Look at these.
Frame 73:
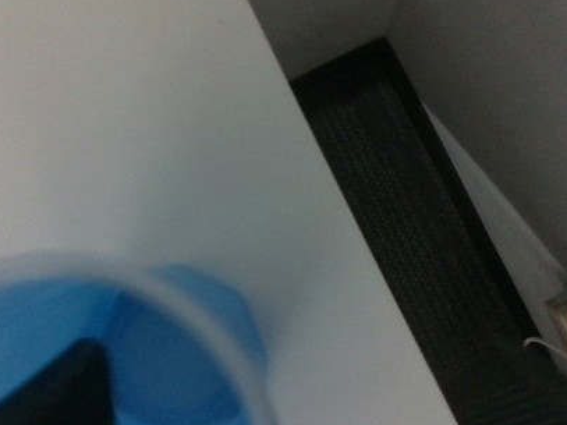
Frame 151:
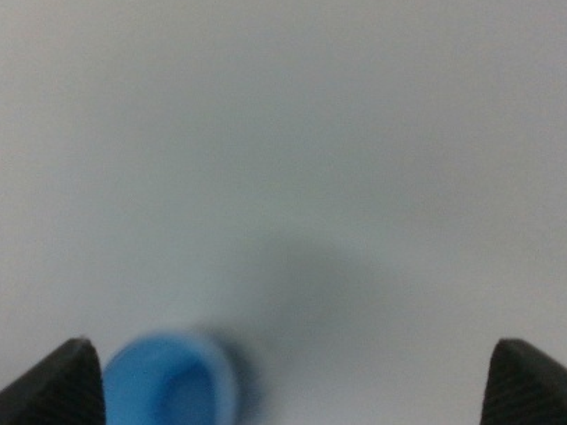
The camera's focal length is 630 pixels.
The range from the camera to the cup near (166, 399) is 34.6 cm.
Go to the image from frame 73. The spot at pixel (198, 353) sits 17.4 cm from the camera.
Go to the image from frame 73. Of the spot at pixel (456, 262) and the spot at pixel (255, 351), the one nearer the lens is the spot at pixel (255, 351).
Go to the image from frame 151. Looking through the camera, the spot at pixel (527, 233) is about 38.1 cm away.
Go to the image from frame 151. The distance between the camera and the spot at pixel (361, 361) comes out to 36.7 cm.
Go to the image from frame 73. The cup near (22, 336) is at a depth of 18.0 cm.
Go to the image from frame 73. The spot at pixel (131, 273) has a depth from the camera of 17.3 cm.
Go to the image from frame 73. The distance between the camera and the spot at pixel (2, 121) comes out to 17.8 cm.
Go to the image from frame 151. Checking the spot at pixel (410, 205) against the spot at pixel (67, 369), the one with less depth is the spot at pixel (67, 369).
